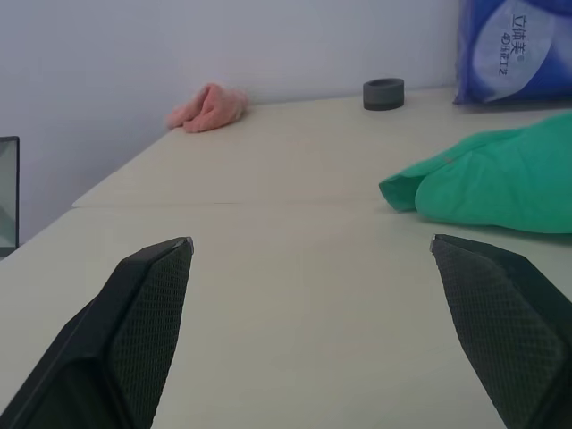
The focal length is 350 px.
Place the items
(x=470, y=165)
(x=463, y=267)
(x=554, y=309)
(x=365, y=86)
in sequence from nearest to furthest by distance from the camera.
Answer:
(x=554, y=309), (x=463, y=267), (x=470, y=165), (x=365, y=86)

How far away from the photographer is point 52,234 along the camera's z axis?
1.174ft

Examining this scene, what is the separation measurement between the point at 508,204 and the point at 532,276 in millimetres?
203

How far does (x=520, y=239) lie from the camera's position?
0.243m

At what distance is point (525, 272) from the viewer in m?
0.070

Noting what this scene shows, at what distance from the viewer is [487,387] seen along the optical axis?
0.253ft

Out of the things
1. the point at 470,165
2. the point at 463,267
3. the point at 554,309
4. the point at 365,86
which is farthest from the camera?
the point at 365,86

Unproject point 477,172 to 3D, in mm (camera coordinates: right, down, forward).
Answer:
(136, -31, 250)

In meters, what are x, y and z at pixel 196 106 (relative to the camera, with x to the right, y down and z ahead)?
(-0.159, -0.190, 0.615)

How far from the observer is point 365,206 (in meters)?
0.300

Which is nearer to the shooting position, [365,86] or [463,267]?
[463,267]

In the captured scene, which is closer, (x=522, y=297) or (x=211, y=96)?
(x=522, y=297)

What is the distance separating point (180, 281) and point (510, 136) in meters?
0.271

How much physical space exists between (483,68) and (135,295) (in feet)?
1.673

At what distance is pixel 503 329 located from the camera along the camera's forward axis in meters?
0.070

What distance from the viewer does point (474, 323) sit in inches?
3.23

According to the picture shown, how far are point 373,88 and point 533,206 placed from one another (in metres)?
0.366

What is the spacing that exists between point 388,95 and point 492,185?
1.090 feet

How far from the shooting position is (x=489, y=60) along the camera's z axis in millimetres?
440

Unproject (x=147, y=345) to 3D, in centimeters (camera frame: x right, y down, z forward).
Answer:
(-2.8, 2.6, 6.9)

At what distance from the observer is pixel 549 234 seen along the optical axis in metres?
0.245

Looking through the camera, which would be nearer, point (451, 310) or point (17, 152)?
point (451, 310)

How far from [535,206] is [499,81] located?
11.05 inches
